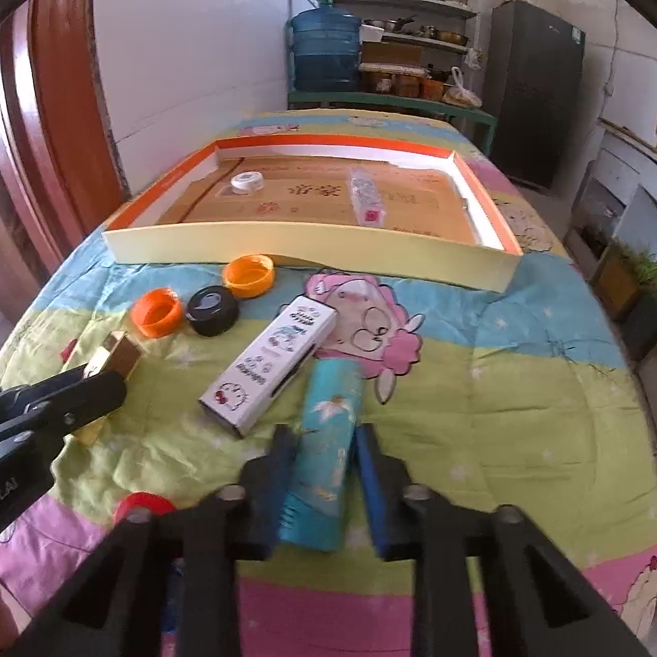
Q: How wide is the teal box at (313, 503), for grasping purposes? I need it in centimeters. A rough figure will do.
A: That'd be about 2 centimeters.
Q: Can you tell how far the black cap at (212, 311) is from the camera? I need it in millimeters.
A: The camera is 157 millimeters from the black cap at (212, 311).
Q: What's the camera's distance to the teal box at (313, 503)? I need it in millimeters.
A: I'd estimate 101 millimeters.
